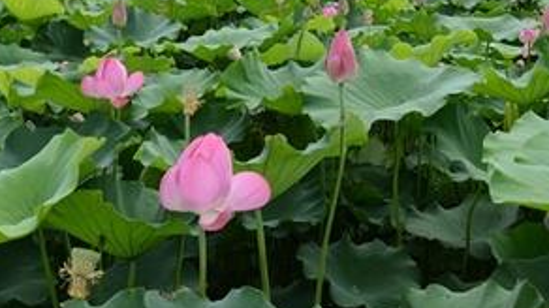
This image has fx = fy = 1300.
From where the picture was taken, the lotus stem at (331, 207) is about 206 centimetres away.
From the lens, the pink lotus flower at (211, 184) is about 171 centimetres away.
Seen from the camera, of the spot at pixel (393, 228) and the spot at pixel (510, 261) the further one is the spot at pixel (393, 228).
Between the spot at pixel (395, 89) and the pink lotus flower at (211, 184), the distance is 98 centimetres.
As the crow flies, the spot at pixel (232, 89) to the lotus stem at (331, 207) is 66 centimetres.
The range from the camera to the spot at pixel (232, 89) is 268 centimetres.
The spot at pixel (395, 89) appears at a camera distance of 265 centimetres.
